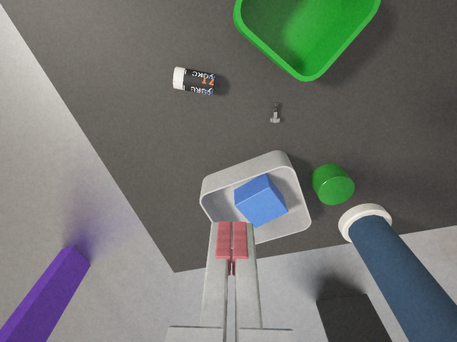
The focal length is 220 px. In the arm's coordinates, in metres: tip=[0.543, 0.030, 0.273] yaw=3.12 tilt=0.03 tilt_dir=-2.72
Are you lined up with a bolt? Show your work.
Bolt: pixel (274, 115)
Where the gripper would land: (229, 120)
Gap right in the picture ≈ 0.065 m
Gap up in the picture ≈ 0.010 m
Picture right, in the arm's axes = (cos(yaw), sin(yaw)) = (cos(3.12), sin(3.12)) = (-1.000, 0.022)
Picture up, in the arm's axes = (-sin(yaw), cos(yaw)) = (-0.022, -1.000)
Move = gap right * picture right + gap up * picture up = 0.065 * (-1.000, 0.022) + 0.010 * (-0.022, -1.000) = (-0.065, -0.009) m
Target = tip + move = (0.543, 0.030) + (-0.065, -0.009) = (0.478, 0.021) m
Distance to move = sqrt((-0.065)^2 + (-0.009)^2) = 0.066 m
Lined up (within 0.02 m)? 0.066 >= 0.02, so no
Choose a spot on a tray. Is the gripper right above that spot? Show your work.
Tray: pixel (248, 169)
Where the gripper would land: (229, 120)
Gap right in the picture ≈ 0.029 m
Gap up in the picture ≈ -0.067 m
Picture right, in the arm's axes = (cos(yaw), sin(yaw)) = (cos(3.12), sin(3.12)) = (-1.000, 0.022)
Picture up, in the arm's axes = (-sin(yaw), cos(yaw)) = (-0.022, -1.000)
Move = gap right * picture right + gap up * picture up = 0.029 * (-1.000, 0.022) + (-0.067) * (-0.022, -1.000) = (-0.028, 0.068) m
Target = tip + move = (0.543, 0.030) + (-0.028, 0.068) = (0.515, 0.098) m
Distance to move = sqrt((-0.028)^2 + 0.068^2) = 0.074 m
Lined up (within 0.02 m)? 0.074 >= 0.02, so no
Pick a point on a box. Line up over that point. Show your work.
Box: pixel (259, 200)
Where the gripper would land: (229, 120)
Gap right in the picture ≈ 0.048 m
Gap up in the picture ≈ -0.115 m
Picture right, in the arm's axes = (cos(yaw), sin(yaw)) = (cos(3.12), sin(3.12)) = (-1.000, 0.022)
Picture up, in the arm's axes = (-sin(yaw), cos(yaw)) = (-0.022, -1.000)
Move = gap right * picture right + gap up * picture up = 0.048 * (-1.000, 0.022) + (-0.115) * (-0.022, -1.000) = (-0.045, 0.116) m
Target = tip + move = (0.543, 0.030) + (-0.045, 0.116) = (0.498, 0.146) m
Distance to move = sqrt((-0.045)^2 + 0.116^2) = 0.124 m
Lined up to begin with (within 0.02 m)? 0.124 >= 0.02, so no
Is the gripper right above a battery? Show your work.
Battery: pixel (194, 81)
Where the gripper would land: (229, 120)
Gap right in the picture ≈ -0.043 m
Gap up in the picture ≈ 0.059 m
Picture right, in the arm's axes = (cos(yaw), sin(yaw)) = (cos(3.12), sin(3.12)) = (-1.000, 0.022)
Picture up, in the arm's axes = (-sin(yaw), cos(yaw)) = (-0.022, -1.000)
Move = gap right * picture right + gap up * picture up = -0.043 * (-1.000, 0.022) + 0.059 * (-0.022, -1.000) = (0.042, -0.060) m
Target = tip + move = (0.543, 0.030) + (0.042, -0.060) = (0.585, -0.030) m
Distance to move = sqrt(0.042^2 + (-0.060)^2) = 0.073 m
Lined up (within 0.02 m)? 0.073 >= 0.02, so no
